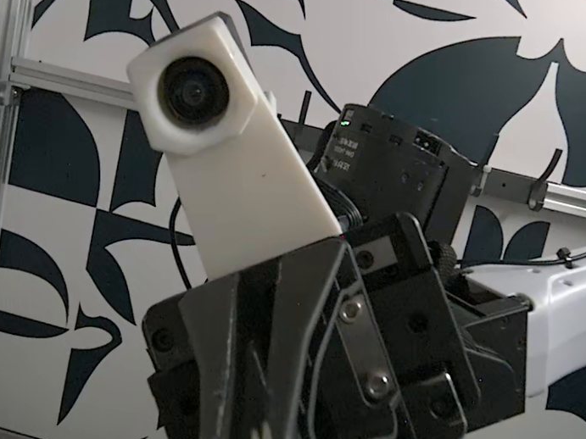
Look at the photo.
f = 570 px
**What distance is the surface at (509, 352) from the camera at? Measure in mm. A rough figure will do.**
290 mm.

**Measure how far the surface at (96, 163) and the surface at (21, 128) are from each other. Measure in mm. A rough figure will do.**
112 mm.

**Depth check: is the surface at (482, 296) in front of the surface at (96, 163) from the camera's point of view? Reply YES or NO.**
YES.

